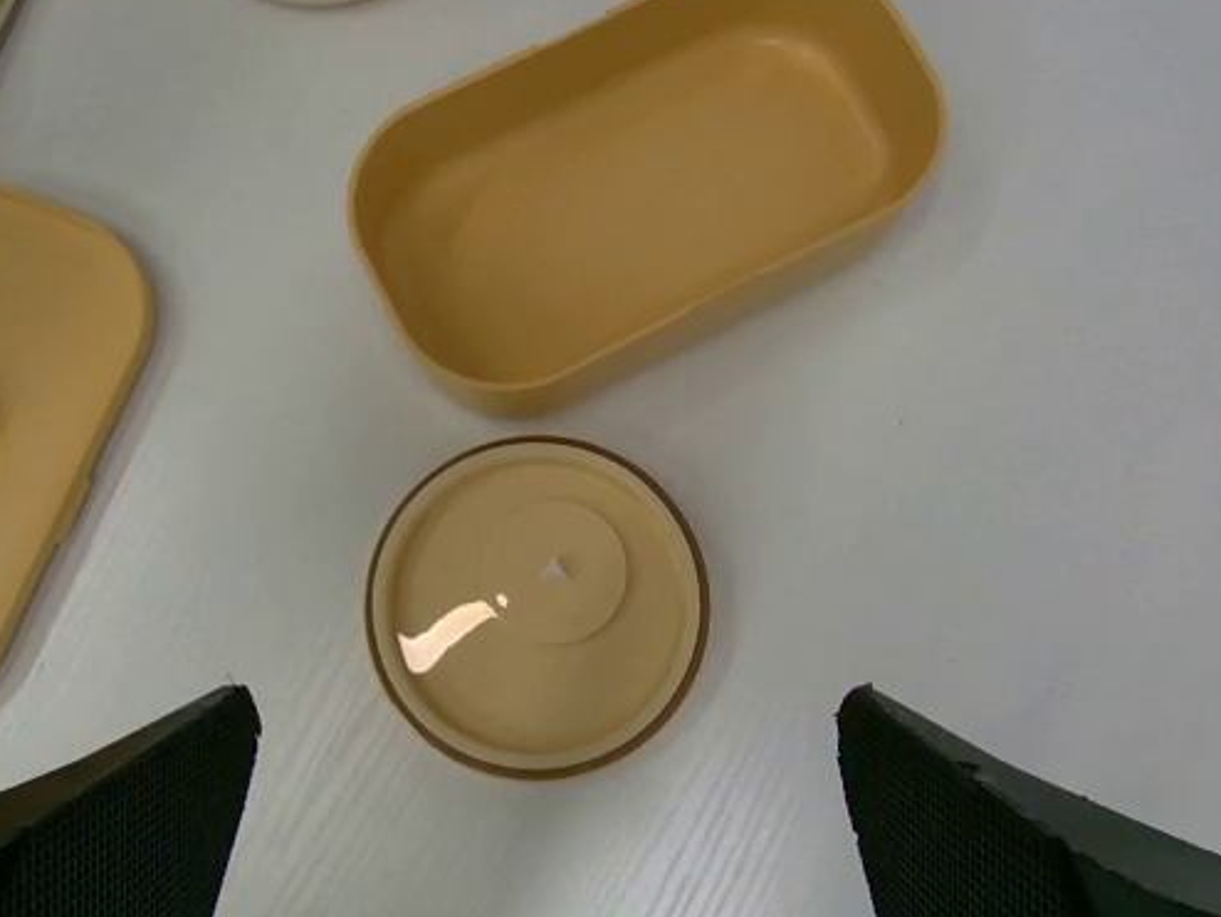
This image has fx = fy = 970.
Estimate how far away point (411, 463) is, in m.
0.329
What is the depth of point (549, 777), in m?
0.305
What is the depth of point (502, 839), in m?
0.313
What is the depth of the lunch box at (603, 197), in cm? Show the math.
Real span: about 19.1 cm
Edge pixels: (387, 302), (919, 45)
Apparent span = sqrt((919 - 387)^2 + (302 - 45)^2) = 591 px
Depth = focal length * real span / apparent span = 970 * 19.1 / 591 = 31.3 cm
